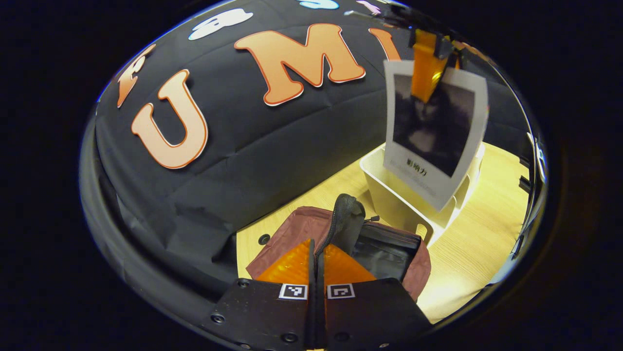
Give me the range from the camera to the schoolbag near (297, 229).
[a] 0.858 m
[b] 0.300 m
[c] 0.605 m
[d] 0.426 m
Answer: [d]
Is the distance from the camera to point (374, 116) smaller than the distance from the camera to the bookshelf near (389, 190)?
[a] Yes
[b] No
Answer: [b]
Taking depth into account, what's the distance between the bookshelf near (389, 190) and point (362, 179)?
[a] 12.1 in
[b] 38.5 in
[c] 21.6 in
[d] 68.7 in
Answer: [a]
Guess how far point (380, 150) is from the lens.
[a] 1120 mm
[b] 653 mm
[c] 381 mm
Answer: [c]
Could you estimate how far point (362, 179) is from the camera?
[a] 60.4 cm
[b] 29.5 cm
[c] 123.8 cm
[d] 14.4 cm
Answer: [a]
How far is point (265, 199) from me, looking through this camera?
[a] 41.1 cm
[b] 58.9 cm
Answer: [b]
